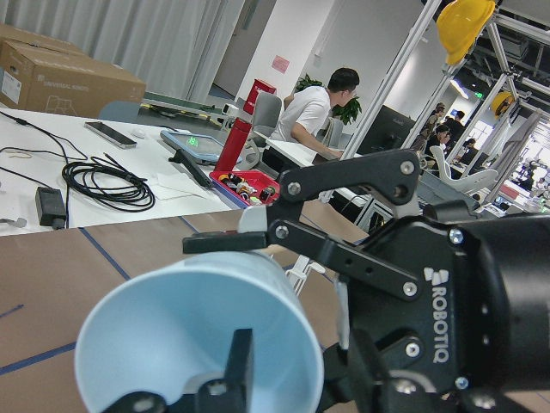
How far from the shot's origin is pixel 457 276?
167 millimetres

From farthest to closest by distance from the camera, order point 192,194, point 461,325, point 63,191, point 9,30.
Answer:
point 9,30 → point 192,194 → point 63,191 → point 461,325

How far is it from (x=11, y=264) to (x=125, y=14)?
12.059 feet

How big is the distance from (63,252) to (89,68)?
8.830ft

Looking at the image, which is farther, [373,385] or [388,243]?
[388,243]

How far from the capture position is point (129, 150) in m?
1.299

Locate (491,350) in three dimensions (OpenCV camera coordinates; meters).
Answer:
(0.081, 0.054, 0.150)

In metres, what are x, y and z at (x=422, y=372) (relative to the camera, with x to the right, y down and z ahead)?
(0.062, 0.069, 0.169)

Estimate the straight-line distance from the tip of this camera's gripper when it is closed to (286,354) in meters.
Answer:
0.038

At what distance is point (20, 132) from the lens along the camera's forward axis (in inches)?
42.37

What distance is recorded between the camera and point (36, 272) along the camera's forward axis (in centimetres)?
58.5

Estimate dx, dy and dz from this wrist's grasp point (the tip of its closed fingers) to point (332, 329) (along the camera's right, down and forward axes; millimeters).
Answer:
(99, 186, 645)

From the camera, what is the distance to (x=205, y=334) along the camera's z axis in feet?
0.691

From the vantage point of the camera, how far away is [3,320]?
0.494 metres

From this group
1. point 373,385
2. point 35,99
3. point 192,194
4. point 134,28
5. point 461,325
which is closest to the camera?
point 373,385

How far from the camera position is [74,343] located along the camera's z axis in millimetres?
513

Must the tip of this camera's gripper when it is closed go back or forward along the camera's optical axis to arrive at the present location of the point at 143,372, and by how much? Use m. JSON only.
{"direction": "forward", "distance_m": 0.024}

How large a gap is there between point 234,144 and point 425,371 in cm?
129.1

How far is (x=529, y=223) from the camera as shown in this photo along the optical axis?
167mm

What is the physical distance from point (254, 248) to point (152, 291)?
2.37 inches

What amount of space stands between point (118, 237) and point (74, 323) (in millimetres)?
234

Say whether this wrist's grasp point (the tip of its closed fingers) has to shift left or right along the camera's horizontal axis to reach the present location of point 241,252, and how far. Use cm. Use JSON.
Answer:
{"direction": "left", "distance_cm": 2.8}

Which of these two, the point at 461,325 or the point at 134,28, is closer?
the point at 461,325

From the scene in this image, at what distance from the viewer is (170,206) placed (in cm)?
110.2

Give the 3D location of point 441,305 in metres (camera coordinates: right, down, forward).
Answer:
(0.069, 0.041, 0.168)

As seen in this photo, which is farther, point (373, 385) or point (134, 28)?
point (134, 28)

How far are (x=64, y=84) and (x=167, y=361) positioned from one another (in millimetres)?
2966
